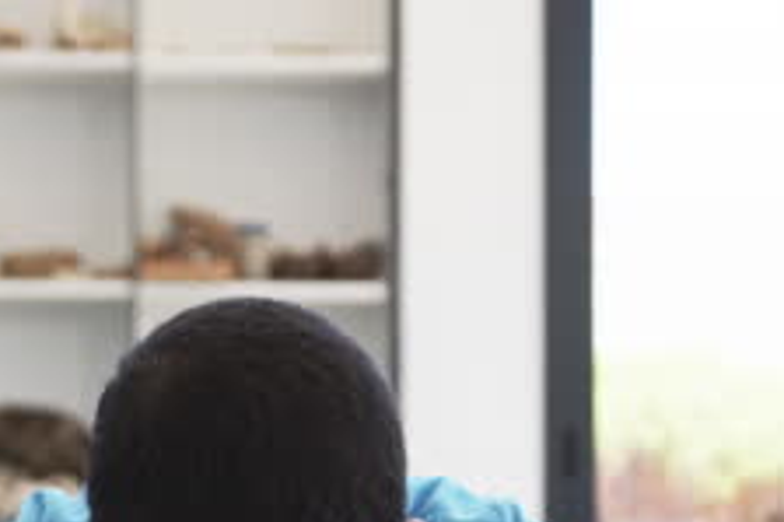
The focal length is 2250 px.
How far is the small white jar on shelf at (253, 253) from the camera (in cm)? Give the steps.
Opposite edges: (253, 220), (260, 279)
True size ≈ 11.3 cm
Apparent size = √((260 - 253)² + (279 - 220)²) = 59 px
Depth = focal length × true size / apparent size = 2250 × 11.3 / 59 = 430.9 cm
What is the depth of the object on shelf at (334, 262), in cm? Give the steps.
Opposite edges: (267, 264), (388, 259)
True size ≈ 23.0 cm
Apparent size = √((388 - 267)² + (264 - 259)²) = 121 px
Depth = focal length × true size / apparent size = 2250 × 23.0 / 121 = 427.7 cm
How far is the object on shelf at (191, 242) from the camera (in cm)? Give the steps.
Opposite edges: (138, 250), (246, 250)
True size ≈ 20.3 cm
Apparent size = 246 - 138 = 108 px
Depth = focal length × true size / apparent size = 2250 × 20.3 / 108 = 422.9 cm
